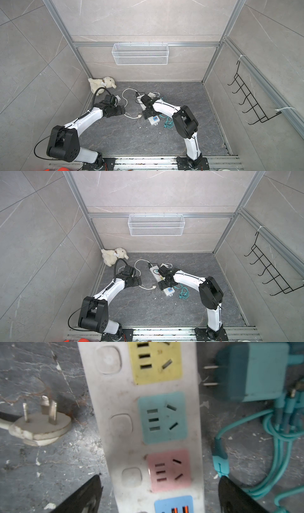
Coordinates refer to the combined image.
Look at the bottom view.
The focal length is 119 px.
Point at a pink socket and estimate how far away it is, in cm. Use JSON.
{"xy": [168, 470], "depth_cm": 9.8}
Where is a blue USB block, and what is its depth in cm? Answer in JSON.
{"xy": [172, 507], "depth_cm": 10.6}
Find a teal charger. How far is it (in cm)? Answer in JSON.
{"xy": [255, 370], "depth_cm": 8.9}
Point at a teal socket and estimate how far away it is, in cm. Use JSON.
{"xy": [163, 418], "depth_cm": 8.9}
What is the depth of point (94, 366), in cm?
8.0
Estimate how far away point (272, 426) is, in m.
0.12
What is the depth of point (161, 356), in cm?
8.0
